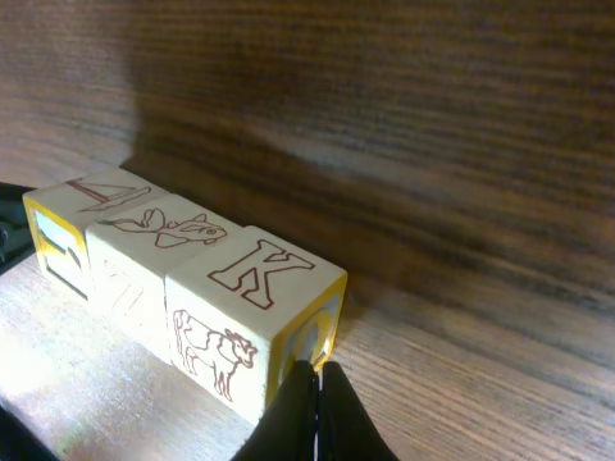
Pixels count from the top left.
In this image, the depth of pixel x=133, y=323 is roughly 109 mm.
Measured from the camera, pixel x=356, y=95 is 84 mm away.
Along the camera's viewing axis, pixel x=103, y=401 is 244 mm out.
The distance from the camera to pixel x=174, y=60 comes out to 109 mm.
The difference in camera distance, pixel x=57, y=336 minus pixel x=341, y=151, is 158 mm.
The Euclidean distance from pixel x=57, y=336 to pixel x=174, y=60 measures 210 mm.
